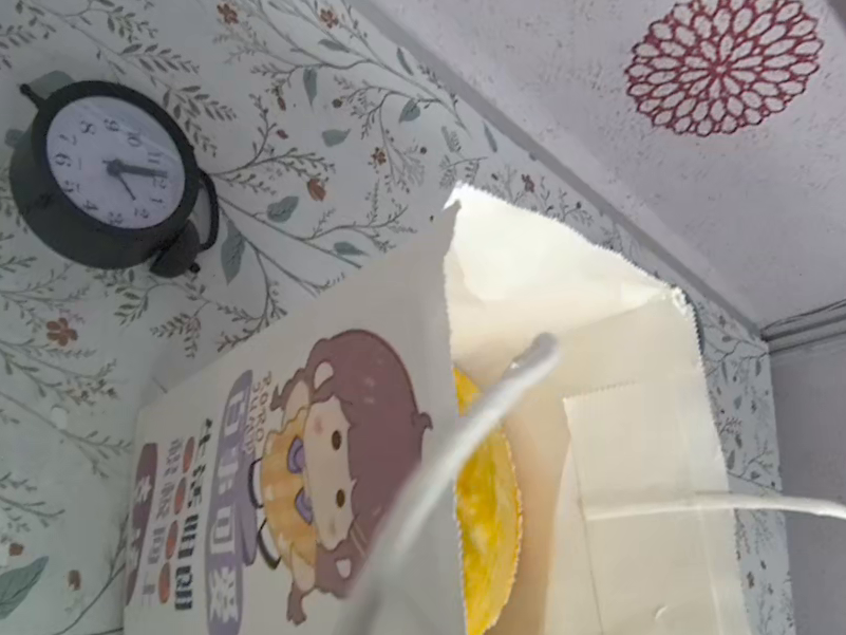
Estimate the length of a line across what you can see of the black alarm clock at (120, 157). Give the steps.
Actual span ≈ 9.5 cm
Edges: (106, 269), (129, 87)
Span in the image = √((129 − 106)² + (269 − 87)²) = 183 px
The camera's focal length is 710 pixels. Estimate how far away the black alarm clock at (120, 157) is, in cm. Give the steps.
Distance from the camera = focal length × actual span / span in the image = 710 × 9.5 / 183 = 36.9 cm
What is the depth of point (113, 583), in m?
0.357
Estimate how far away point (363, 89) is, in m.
0.571
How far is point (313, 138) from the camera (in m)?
0.521
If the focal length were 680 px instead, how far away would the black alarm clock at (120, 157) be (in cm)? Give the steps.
Distance from the camera = focal length × actual span / span in the image = 680 × 9.5 / 183 = 35.3 cm
